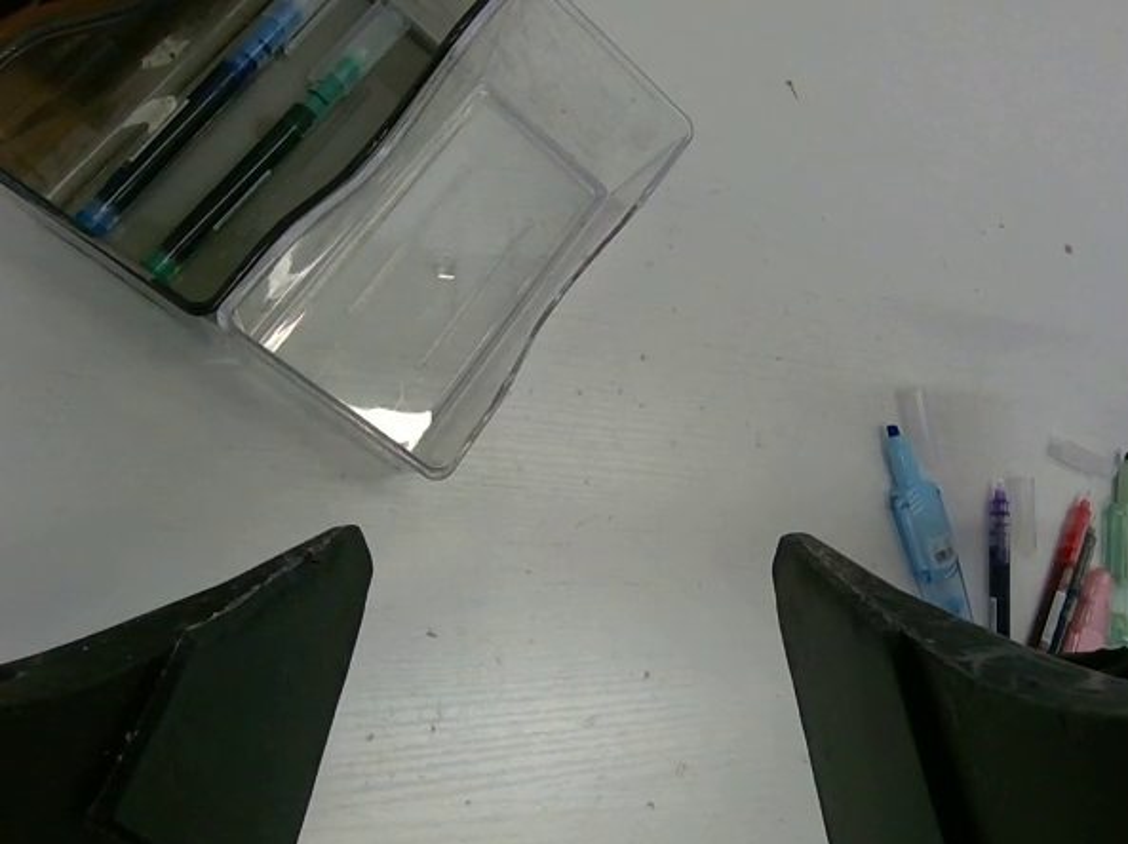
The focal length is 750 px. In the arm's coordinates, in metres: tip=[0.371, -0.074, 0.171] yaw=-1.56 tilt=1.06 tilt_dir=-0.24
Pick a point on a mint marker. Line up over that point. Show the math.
Mint marker: at (339, 76)
Going straight down, the gripper lands at: (422, 549)
Offset right in the picture ≈ -0.040 m
Offset up in the picture ≈ 0.179 m
Picture right, in the arm's axes = (cos(yaw), sin(yaw)) = (cos(-1.56), sin(-1.56)) = (0.011, -1.000)
Picture up, in the arm's axes = (-sin(yaw), cos(yaw)) = (1.000, 0.011)
Move = offset right × picture right + offset up × picture up = -0.040 × (0.011, -1.000) + 0.179 × (1.000, 0.011) = (0.179, 0.042) m
Goal = tip + move = (0.371, -0.074) + (0.179, 0.042) = (0.550, -0.032) m
Distance to move = √(0.179² + 0.042²) = 0.184 m
Lined up before the move (within 0.02 m)? 0.184 ≥ 0.02, so no
